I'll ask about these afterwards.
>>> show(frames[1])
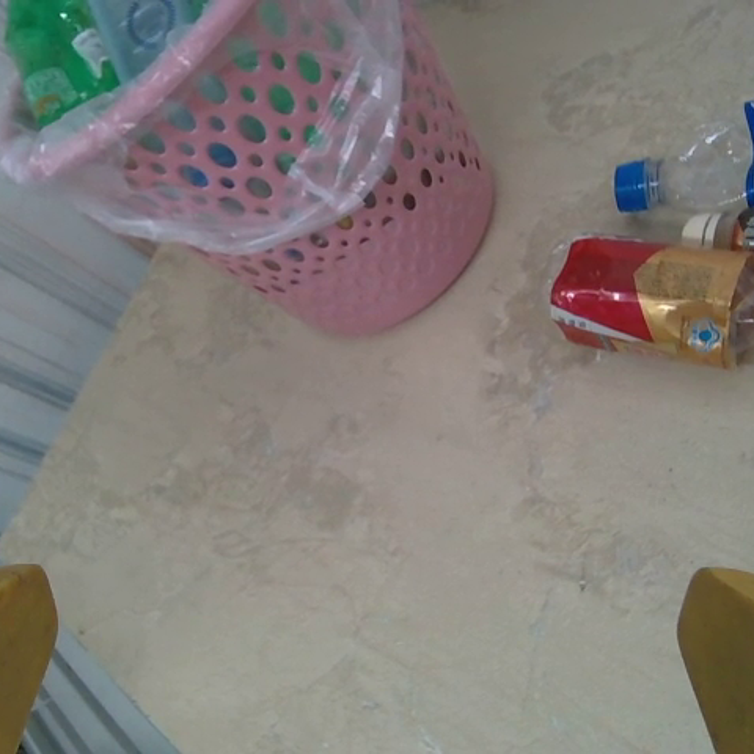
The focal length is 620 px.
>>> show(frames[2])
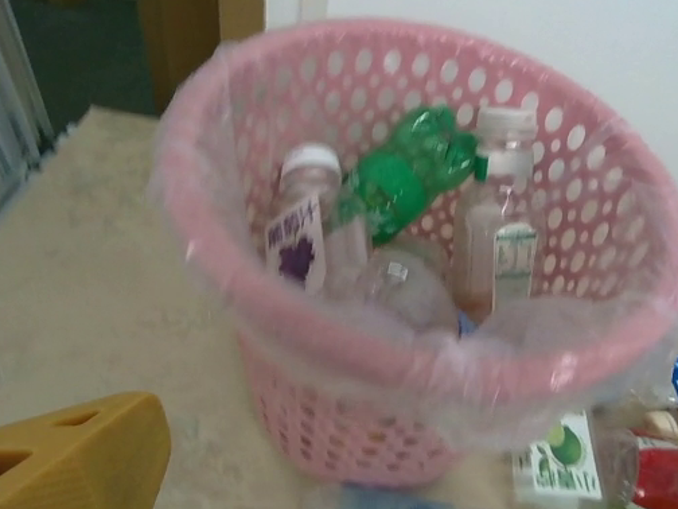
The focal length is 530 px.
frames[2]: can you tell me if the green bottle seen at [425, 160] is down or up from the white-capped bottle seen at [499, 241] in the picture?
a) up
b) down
a
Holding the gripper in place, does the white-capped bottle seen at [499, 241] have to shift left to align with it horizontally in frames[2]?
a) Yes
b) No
a
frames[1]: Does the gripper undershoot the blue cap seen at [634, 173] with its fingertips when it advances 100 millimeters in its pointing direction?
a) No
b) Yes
b
